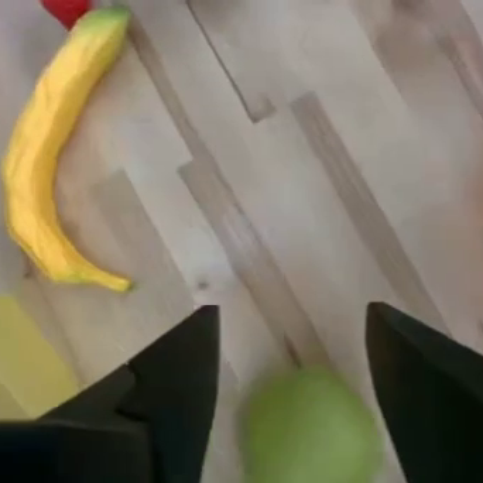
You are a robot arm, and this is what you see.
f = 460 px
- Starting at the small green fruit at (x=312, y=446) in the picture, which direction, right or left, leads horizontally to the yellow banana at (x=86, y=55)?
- left
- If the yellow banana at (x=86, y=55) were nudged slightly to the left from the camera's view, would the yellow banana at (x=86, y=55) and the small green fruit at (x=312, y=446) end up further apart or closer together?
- further apart
